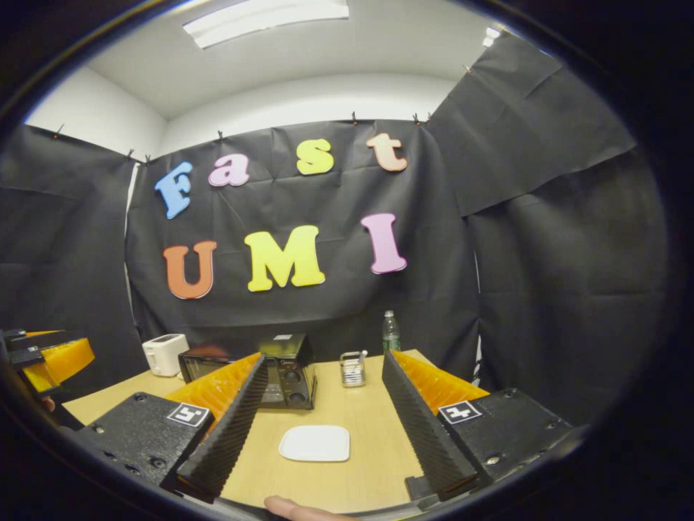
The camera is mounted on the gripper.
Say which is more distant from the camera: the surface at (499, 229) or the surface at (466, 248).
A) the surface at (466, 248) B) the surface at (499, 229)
A
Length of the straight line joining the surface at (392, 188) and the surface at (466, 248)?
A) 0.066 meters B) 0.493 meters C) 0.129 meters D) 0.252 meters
B
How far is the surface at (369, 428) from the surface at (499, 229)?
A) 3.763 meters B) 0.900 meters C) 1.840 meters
B
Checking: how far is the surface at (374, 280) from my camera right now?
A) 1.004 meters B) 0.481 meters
A
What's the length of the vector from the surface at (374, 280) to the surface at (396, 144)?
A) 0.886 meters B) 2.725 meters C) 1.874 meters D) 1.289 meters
A
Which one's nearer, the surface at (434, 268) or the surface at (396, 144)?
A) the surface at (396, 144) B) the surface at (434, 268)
B
